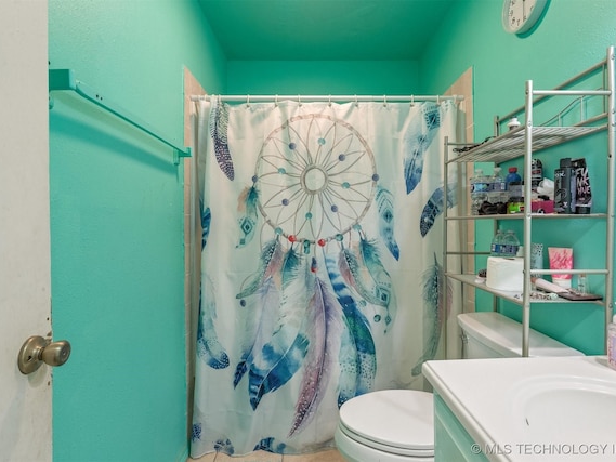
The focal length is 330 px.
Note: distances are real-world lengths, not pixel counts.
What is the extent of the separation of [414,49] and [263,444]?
98.2 inches

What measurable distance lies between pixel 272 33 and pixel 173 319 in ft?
5.64

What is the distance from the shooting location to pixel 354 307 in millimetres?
1577

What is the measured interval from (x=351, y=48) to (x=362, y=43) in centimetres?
8

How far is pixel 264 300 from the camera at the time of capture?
1.60 metres

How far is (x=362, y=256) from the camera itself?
5.16 feet

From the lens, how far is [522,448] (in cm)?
46

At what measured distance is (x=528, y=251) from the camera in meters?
0.81

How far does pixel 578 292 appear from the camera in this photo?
0.87 meters

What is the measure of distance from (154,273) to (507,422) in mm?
1167

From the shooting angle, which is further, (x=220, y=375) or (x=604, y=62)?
(x=220, y=375)

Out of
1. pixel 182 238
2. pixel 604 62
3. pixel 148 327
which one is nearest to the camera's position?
pixel 604 62

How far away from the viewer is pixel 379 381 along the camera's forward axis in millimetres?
1599

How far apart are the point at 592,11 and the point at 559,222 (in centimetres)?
56

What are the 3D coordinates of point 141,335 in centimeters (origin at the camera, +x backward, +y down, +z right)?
(-116, 36, -57)

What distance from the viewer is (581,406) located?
63cm

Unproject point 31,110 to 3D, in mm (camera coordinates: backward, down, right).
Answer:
(-536, -189, -432)

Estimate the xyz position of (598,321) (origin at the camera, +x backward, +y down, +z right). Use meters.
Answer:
(-0.83, 0.24, 0.77)

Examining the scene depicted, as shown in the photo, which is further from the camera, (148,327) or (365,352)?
(365,352)

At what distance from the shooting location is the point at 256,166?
160cm

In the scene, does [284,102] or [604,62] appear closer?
[604,62]

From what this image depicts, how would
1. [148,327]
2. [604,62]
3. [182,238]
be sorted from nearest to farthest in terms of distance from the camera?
[604,62]
[148,327]
[182,238]

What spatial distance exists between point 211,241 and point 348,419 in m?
0.97
